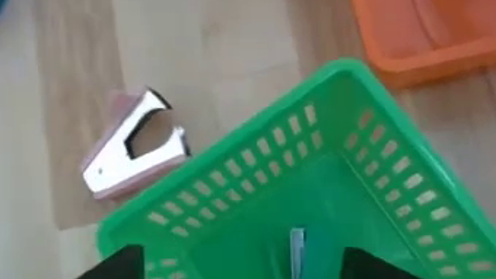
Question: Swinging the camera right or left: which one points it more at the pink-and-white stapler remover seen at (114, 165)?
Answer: Left.

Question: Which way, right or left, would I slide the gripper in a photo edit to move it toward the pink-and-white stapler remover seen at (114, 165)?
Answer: Left.

